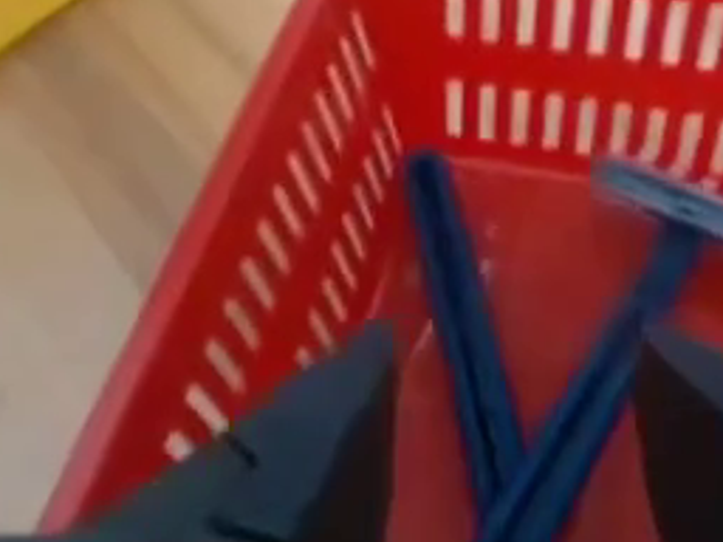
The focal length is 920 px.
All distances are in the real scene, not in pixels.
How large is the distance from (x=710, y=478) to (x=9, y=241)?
166 mm

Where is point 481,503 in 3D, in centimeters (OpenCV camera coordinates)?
(2.0, 3.8, 15.4)

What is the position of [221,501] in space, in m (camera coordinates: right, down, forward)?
(-0.009, 0.016, 0.066)

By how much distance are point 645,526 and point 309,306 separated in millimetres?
68

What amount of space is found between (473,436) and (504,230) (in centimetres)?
4.8

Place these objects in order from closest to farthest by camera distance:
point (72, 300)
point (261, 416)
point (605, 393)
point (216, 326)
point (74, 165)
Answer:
point (261, 416)
point (216, 326)
point (605, 393)
point (72, 300)
point (74, 165)

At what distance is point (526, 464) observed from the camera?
0.502ft

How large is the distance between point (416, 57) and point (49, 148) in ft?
0.308

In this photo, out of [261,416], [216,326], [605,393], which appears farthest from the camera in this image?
[605,393]

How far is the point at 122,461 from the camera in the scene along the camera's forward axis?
0.381ft

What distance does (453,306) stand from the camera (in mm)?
172

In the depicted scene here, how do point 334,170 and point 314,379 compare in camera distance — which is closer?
point 314,379

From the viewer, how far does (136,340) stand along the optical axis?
0.122 meters

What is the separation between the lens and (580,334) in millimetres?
174

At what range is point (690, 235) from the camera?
0.172 meters

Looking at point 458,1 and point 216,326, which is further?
point 458,1

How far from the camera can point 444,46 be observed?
178 millimetres

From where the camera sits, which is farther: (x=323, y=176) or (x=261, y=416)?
(x=323, y=176)

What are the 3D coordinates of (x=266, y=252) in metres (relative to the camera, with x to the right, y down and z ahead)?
(-0.014, -0.003, 0.144)

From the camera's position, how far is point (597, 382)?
16.0 centimetres

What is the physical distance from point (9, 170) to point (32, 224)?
0.060ft

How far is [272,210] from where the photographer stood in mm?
145

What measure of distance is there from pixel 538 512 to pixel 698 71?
0.281 feet
